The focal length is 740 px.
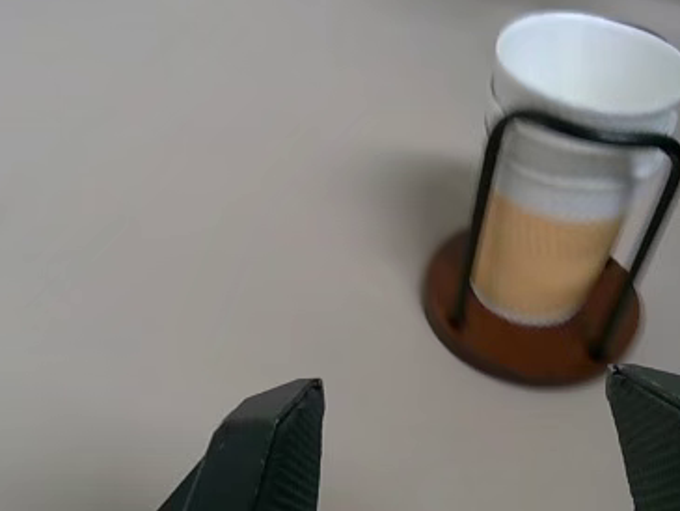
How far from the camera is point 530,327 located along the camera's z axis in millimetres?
306

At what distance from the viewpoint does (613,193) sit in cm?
25.9

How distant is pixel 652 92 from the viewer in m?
0.256

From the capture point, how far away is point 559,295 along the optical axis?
0.293 meters

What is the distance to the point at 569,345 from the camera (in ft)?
0.982

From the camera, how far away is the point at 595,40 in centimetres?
27.3

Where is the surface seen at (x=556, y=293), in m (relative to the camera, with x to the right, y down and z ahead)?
(0.087, 0.015, 0.292)

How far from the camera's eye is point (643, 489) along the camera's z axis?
8.7 cm

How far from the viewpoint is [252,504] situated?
0.222ft

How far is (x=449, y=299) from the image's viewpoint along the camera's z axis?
1.029 ft
